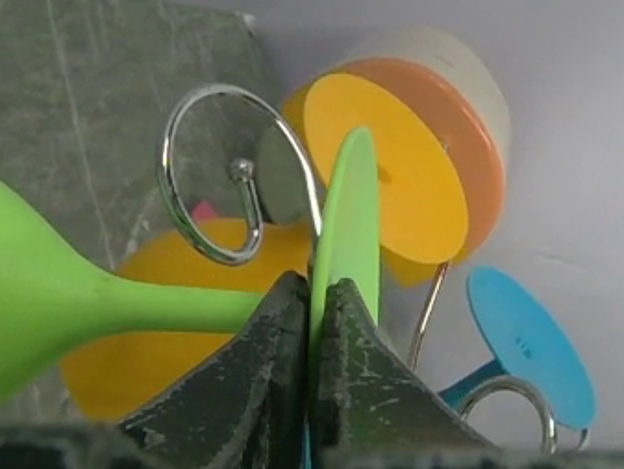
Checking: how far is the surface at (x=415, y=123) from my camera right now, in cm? Approximately 29.4 centimeters
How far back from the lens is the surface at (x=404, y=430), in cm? Approximately 7.9 centimeters
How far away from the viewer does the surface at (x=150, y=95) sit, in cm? Approximately 78.3 centimeters
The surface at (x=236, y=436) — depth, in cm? Approximately 7.7 centimeters
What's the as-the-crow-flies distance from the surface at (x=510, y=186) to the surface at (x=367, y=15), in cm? Approximately 27.7 centimeters
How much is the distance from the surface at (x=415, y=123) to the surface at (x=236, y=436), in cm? Approximately 23.0 centimeters
